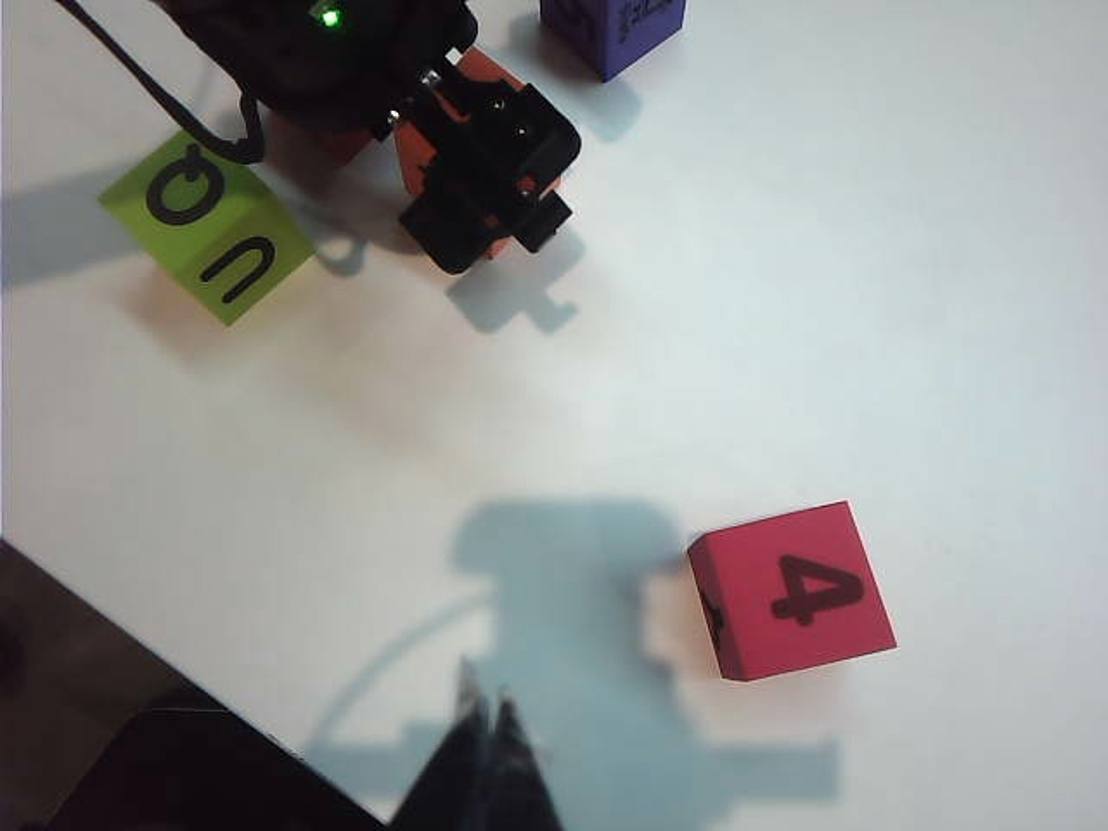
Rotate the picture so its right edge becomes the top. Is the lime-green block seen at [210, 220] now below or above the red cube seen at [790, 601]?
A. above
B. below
B

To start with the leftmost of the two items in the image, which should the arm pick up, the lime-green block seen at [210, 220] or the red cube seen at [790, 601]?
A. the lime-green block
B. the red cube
A

